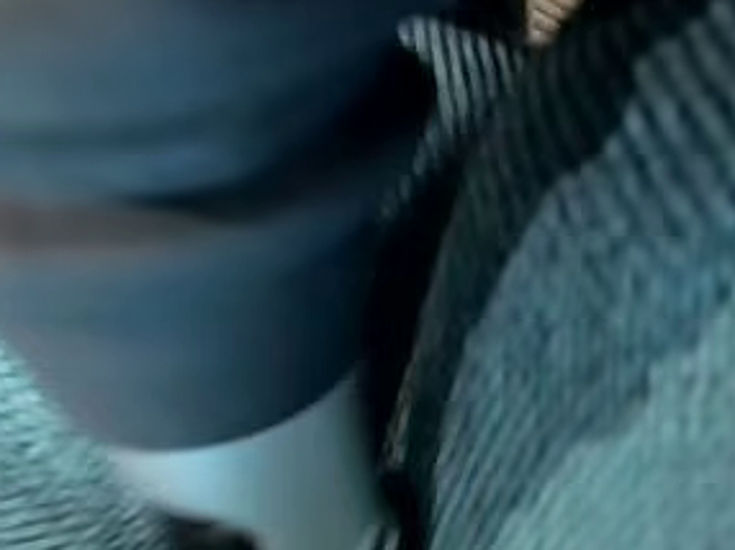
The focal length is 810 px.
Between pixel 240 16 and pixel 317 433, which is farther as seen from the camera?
pixel 317 433

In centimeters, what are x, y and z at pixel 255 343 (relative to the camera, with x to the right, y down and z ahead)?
(-0.9, 0.6, 6.9)

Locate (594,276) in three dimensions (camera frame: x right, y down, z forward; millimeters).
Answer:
(21, 0, 73)

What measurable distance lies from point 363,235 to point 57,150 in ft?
0.080

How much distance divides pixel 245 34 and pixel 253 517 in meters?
0.052

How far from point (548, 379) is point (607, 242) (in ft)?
0.046

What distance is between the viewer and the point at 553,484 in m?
0.072

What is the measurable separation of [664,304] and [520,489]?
2.3 centimetres

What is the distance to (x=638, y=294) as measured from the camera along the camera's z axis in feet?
0.224

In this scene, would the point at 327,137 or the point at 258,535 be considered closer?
the point at 327,137

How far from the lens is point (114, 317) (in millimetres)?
62

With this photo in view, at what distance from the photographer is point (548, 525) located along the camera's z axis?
0.072m

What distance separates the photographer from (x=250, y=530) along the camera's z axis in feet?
0.271

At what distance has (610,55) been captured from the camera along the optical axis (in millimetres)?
78

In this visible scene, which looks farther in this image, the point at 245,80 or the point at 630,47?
the point at 630,47

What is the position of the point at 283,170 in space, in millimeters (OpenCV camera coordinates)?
(-6, -7, 60)

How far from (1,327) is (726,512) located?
0.181ft

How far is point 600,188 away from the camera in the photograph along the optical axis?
0.243ft

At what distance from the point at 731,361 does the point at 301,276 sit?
0.111 ft

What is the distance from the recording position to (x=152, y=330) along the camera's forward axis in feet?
0.213

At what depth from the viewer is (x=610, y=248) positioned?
72mm
